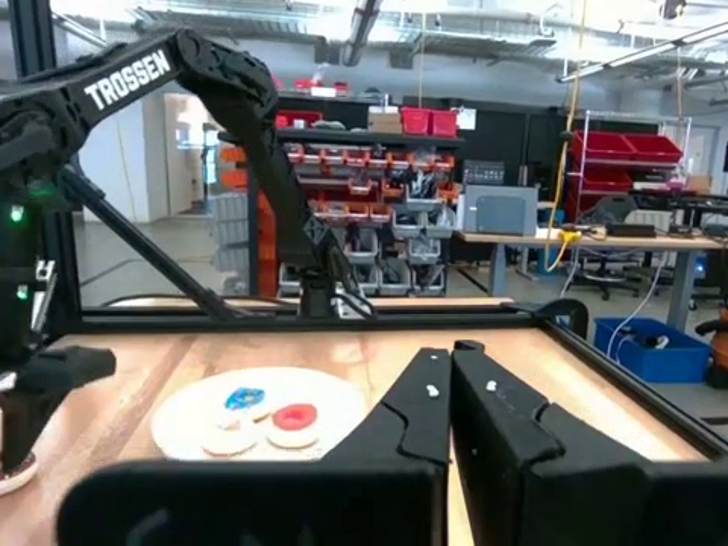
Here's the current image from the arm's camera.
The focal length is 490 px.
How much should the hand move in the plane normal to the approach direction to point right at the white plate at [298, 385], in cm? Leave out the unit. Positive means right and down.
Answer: (-12.1, 24.3)
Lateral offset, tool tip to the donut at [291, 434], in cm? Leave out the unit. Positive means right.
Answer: -10.7
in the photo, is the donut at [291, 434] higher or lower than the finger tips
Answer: lower
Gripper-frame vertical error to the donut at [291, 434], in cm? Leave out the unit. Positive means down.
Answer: 23.2
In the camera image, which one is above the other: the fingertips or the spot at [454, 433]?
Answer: the fingertips
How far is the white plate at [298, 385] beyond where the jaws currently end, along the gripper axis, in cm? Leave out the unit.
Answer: 35.9
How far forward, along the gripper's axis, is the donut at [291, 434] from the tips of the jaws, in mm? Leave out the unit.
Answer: 265
